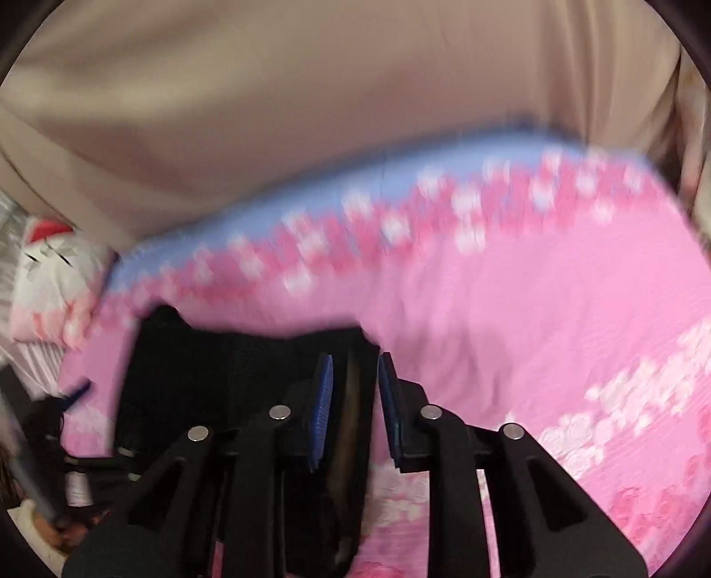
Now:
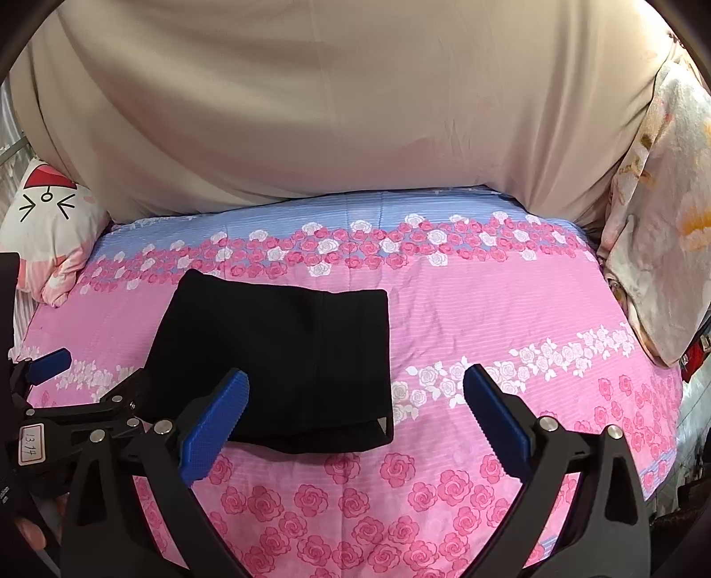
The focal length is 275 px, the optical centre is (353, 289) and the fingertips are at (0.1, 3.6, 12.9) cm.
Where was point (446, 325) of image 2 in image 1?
[483, 355]
